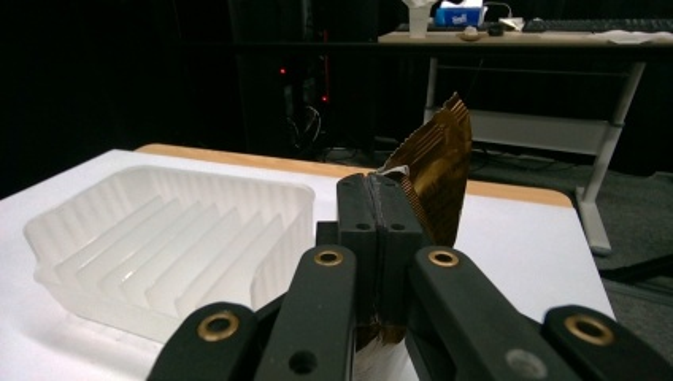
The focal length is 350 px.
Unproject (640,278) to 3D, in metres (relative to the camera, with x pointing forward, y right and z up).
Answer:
(1.103, 0.981, -0.285)

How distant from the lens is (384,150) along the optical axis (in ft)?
6.99

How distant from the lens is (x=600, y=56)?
87.3cm

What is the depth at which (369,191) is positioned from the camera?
104mm

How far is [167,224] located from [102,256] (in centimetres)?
6.4

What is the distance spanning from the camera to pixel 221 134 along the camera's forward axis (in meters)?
1.63

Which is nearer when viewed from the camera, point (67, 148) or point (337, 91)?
point (67, 148)

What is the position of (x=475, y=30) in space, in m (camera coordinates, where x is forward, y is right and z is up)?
(1.084, 0.441, 0.503)

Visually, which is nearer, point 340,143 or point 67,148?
point 67,148

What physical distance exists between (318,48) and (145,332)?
3.372 feet

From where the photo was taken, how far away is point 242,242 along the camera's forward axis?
36.3cm

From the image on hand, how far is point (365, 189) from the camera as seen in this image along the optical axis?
10.4cm

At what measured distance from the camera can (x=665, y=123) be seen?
1634 mm

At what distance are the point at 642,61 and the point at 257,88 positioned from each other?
1.31 meters

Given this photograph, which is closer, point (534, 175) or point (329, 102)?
point (534, 175)

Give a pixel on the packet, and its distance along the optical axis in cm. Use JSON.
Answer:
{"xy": [435, 170], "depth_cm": 12.0}

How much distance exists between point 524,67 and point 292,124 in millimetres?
1229

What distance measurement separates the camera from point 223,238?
363mm
